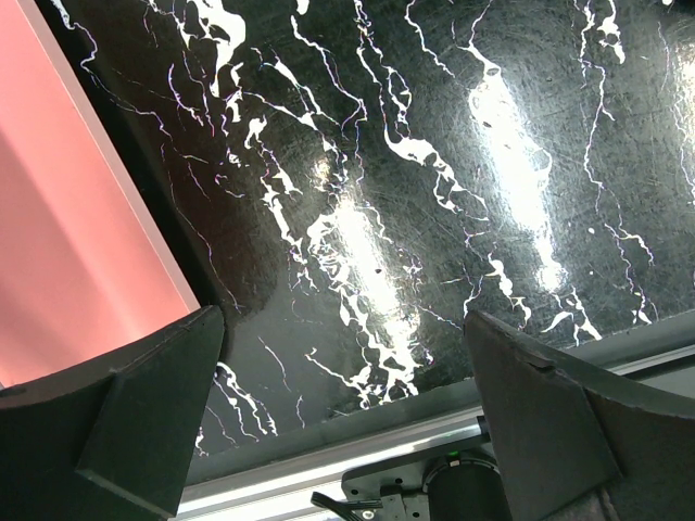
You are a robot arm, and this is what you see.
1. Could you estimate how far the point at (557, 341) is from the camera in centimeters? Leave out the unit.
30.6
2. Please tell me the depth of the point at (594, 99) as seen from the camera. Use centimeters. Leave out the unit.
25.1
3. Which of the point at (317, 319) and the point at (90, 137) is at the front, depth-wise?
point at (90, 137)
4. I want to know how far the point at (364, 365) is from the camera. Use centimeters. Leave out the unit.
32.7
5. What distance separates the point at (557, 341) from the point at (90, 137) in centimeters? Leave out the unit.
34.5
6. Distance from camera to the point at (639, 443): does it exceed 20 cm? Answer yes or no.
No.
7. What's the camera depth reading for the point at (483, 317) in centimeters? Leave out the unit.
13.6
